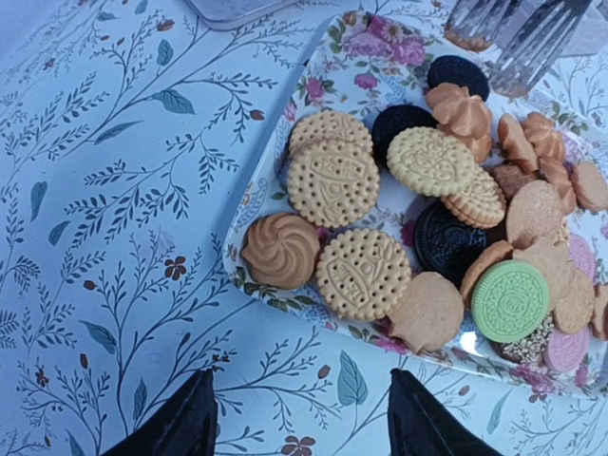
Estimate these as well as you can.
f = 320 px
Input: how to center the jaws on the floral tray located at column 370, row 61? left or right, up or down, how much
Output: To line the gripper up with the floral tray located at column 370, row 61, it should move 1.9 in right and 4.0 in up.
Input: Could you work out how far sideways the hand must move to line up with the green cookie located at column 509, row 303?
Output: Taken left-right from the claw, the green cookie located at column 509, row 303 is located 4.2 in right.
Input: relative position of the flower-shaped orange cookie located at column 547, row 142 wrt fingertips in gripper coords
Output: Along the gripper's own axes, the flower-shaped orange cookie located at column 547, row 142 is offset from the fingertips by 6.7 in right, 2.5 in up and 4.8 in forward.
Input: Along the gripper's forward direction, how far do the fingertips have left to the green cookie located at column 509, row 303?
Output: The forward offset of the green cookie located at column 509, row 303 from the gripper's fingertips along the approach axis is 1.8 in.
